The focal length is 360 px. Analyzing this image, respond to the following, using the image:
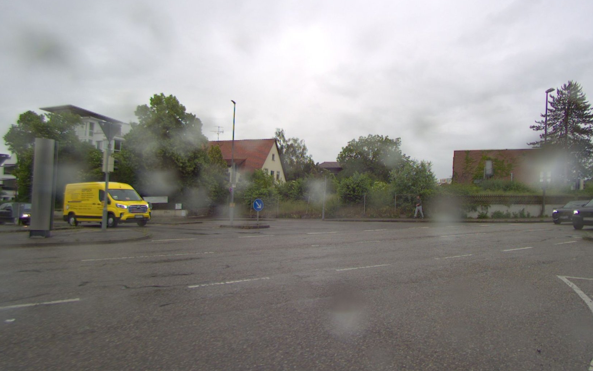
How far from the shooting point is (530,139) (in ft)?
183

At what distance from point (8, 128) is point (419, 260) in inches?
1838

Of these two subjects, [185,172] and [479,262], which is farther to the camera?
[185,172]

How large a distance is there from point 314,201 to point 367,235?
61.6 ft

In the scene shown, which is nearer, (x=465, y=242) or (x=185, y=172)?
(x=465, y=242)

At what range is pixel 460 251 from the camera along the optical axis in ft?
30.2

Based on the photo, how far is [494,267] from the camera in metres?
7.14

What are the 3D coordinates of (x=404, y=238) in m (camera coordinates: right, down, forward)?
(3.65, 1.71, 11.88)

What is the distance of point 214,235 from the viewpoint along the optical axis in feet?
39.9

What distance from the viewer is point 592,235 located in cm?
1218

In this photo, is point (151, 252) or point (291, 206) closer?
point (151, 252)

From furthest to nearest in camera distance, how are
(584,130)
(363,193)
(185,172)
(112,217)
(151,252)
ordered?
(584,130), (185,172), (363,193), (112,217), (151,252)

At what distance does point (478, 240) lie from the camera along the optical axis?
11.3 metres

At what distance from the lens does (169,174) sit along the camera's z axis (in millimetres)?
34436

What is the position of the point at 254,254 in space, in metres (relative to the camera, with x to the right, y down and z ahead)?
(-2.14, 3.32, 17.94)

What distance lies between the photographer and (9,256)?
7.54 m

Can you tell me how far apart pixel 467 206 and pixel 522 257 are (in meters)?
20.4

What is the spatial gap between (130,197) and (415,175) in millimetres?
20686

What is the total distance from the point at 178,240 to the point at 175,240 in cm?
10

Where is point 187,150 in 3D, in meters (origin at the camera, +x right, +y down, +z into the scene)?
(-10.11, -3.16, 33.51)

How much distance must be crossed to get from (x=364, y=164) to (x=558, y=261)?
220 ft

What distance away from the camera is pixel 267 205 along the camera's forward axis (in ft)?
104

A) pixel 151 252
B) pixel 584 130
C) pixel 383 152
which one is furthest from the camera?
pixel 383 152
